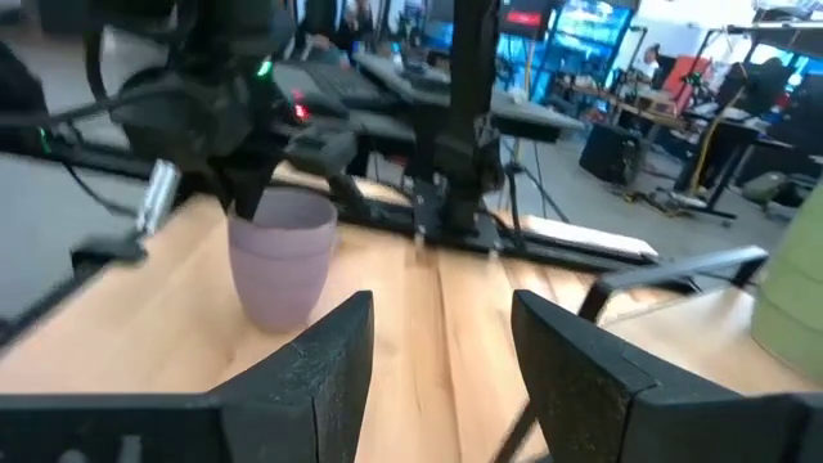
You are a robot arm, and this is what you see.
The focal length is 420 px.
the lilac mug overall length (centimeters): 13.1
true width of the lilac mug (centimeters): 8.0
the lilac mug z distance from camera (centimeters): 33.4
